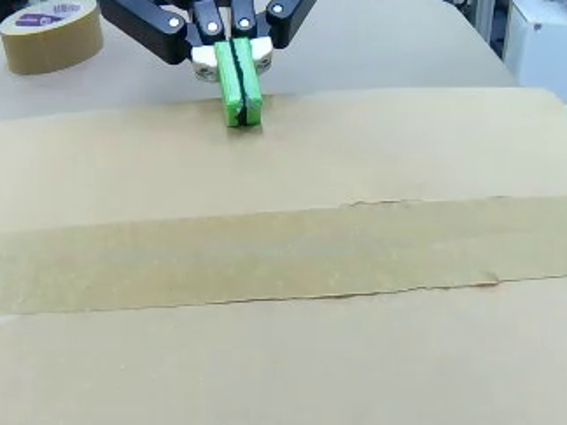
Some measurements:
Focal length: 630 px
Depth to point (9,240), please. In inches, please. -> 9.6 in
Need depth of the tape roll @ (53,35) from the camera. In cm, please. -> 61.6 cm
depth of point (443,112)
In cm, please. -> 31.5 cm
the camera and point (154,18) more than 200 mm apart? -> Yes
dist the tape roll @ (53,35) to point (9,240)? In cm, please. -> 43.8 cm
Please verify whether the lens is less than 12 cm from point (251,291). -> No
